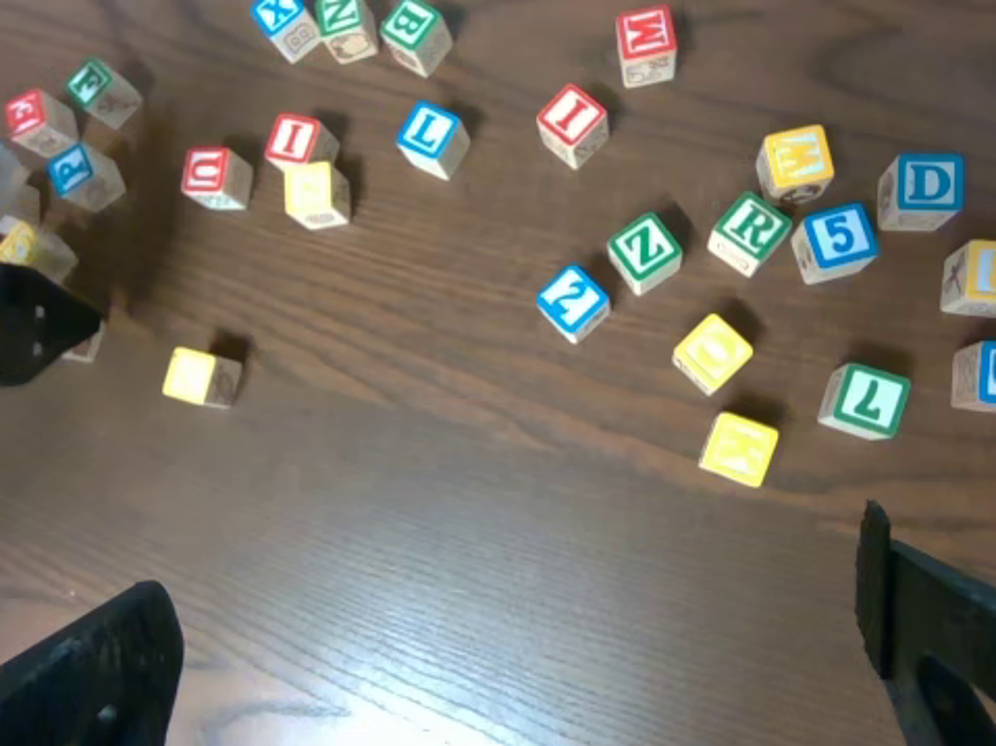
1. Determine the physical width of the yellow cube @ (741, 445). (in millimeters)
31 mm
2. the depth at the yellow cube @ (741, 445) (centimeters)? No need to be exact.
34 cm
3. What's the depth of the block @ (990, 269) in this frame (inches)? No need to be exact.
13 in
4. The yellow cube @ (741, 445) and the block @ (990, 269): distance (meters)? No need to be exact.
0.15 m
